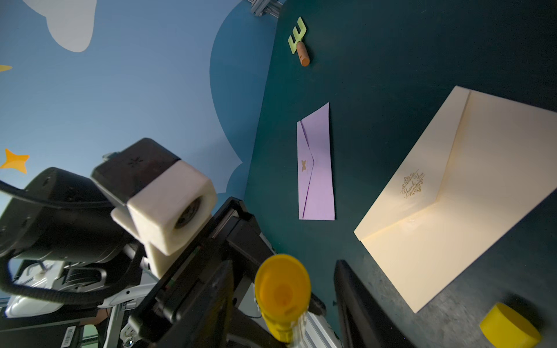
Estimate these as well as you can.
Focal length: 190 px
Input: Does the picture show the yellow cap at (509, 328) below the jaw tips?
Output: yes
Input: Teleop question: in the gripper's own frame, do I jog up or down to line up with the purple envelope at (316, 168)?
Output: down
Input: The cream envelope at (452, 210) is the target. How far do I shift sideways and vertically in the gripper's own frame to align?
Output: right: 180 mm and down: 48 mm
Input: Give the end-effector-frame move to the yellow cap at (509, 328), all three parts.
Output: right: 175 mm, down: 89 mm and forward: 22 mm
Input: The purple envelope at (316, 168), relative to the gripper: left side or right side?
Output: right
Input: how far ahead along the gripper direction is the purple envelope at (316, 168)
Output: 298 mm
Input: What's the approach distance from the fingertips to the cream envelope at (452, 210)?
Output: 104 mm
